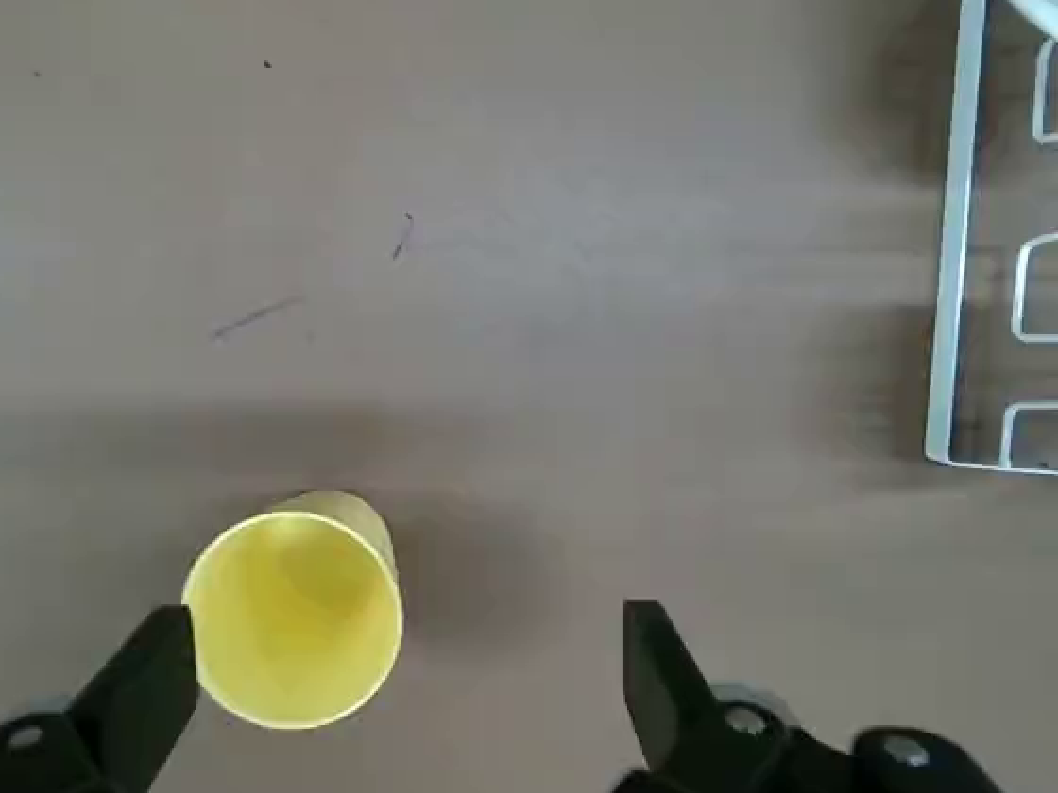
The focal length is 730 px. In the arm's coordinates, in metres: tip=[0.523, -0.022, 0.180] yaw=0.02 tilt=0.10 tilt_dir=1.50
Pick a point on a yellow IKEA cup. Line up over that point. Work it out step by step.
Yellow IKEA cup: at (291, 597)
Spot straight below the gripper: (434, 467)
Offset right in the picture ≈ -0.063 m
Offset up in the picture ≈ -0.055 m
Picture right, in the arm's axes = (cos(yaw), sin(yaw)) = (cos(0.02), sin(0.02)) = (1.000, 0.020)
Picture up, in the arm's axes = (-sin(yaw), cos(yaw)) = (-0.020, 1.000)
Move = offset right × picture right + offset up × picture up = -0.063 × (1.000, 0.020) + (-0.055) × (-0.020, 1.000) = (-0.062, -0.056) m
Target = tip + move = (0.523, -0.022) + (-0.062, -0.056) = (0.461, -0.078) m
Distance to move = √((-0.062)² + (-0.056)²) = 0.084 m
Lined up to begin with (within 0.02 m)? 0.084 ≥ 0.02, so no
